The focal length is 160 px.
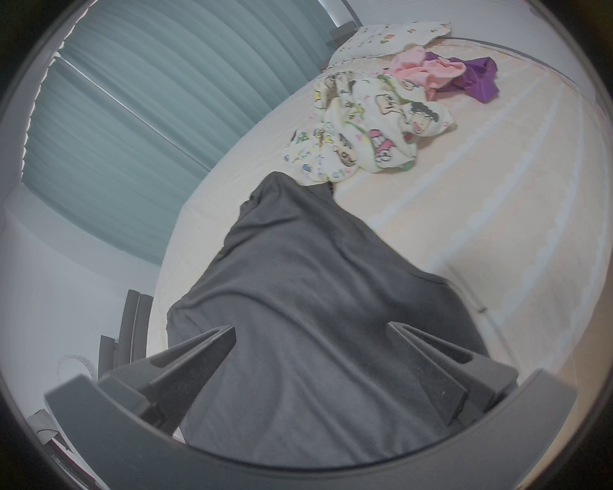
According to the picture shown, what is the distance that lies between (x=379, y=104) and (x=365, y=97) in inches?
0.87

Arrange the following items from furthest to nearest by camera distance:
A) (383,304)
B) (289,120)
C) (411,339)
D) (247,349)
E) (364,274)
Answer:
(289,120) → (247,349) → (364,274) → (383,304) → (411,339)

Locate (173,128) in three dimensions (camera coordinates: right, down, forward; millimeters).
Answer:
(-1092, -964, 945)

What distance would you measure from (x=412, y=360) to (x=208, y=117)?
5.472 ft

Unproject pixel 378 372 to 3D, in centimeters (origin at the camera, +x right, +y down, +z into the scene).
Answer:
(6.2, 10.9, 11.4)

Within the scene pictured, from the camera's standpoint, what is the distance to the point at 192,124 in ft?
3.26

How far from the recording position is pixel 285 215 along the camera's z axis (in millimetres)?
263

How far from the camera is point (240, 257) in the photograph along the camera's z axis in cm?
29.2

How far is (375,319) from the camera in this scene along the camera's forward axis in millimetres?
137

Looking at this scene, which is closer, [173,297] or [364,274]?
[364,274]

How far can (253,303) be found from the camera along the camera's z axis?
230mm

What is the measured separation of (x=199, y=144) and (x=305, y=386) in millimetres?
1680

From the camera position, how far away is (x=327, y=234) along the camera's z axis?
0.21 meters

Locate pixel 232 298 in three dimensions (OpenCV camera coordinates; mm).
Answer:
(-125, 91, 261)

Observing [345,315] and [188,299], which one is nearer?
[345,315]

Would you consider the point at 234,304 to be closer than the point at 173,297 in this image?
Yes

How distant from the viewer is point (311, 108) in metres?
0.48

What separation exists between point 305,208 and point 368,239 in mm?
105

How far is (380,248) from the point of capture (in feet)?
0.55

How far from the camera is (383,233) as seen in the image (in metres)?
0.18

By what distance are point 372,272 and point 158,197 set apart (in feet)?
6.59

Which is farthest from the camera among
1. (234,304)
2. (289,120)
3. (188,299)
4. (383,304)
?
(289,120)

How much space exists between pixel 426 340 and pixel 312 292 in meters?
0.14
